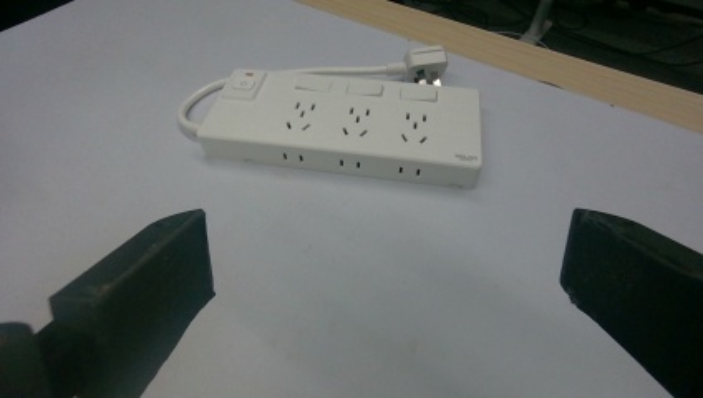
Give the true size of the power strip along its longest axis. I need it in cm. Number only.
20.9
